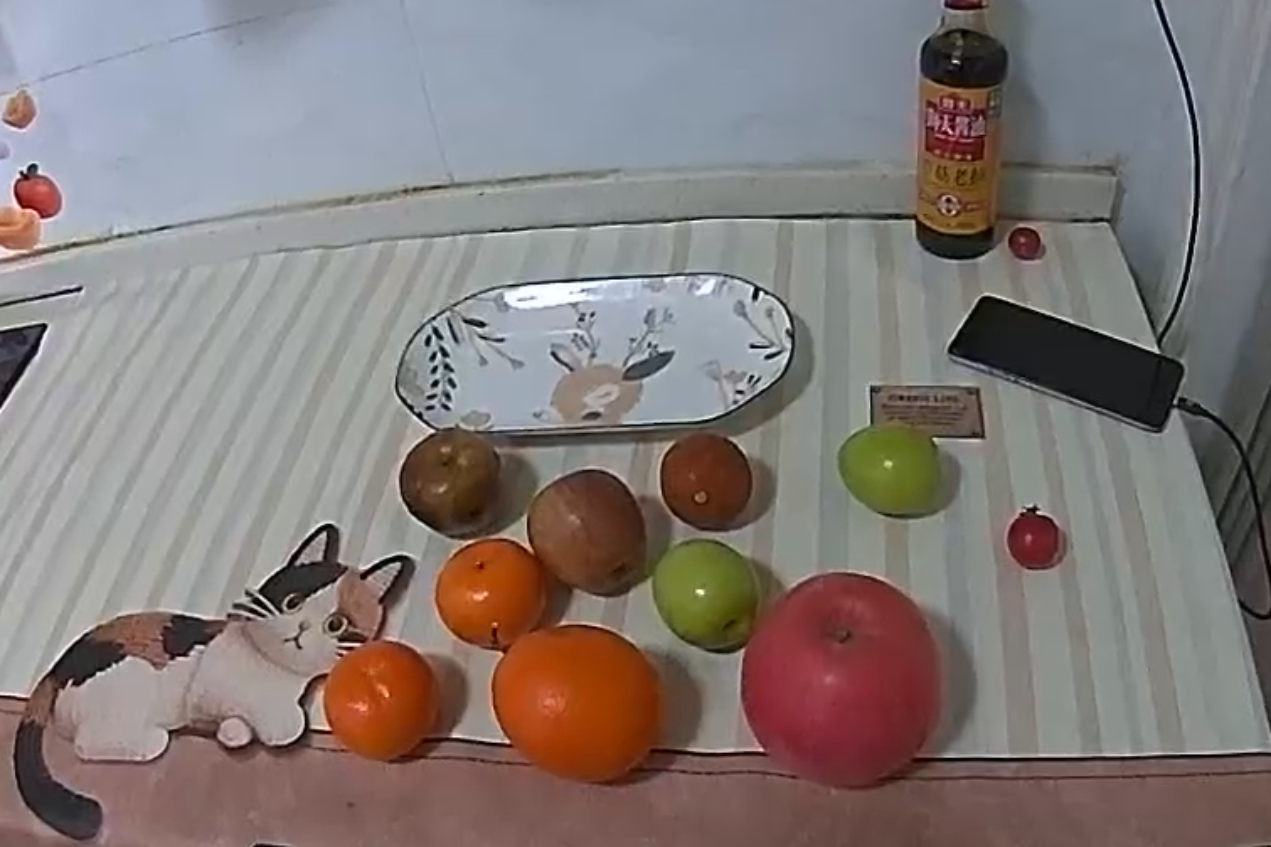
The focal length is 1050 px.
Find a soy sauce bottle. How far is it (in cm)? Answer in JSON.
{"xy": [957, 128], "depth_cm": 68.8}
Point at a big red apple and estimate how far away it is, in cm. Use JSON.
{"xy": [839, 676], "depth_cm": 47.9}
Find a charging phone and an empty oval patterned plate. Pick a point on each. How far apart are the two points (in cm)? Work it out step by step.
Charging phone: at (1066, 357), depth: about 69.4 cm
Empty oval patterned plate: at (605, 352), depth: about 71.6 cm
Difference across the image: about 31.8 cm
Depth difference = 71.6 - 69.4 = 2.2 cm
Distance = sqrt(difference across the image^2 + depth difference^2) = sqrt(31.8^2 + 2.2^2) = 31.9 cm
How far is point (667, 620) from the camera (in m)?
0.559
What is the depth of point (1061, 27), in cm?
68.5
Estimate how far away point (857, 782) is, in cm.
50.1
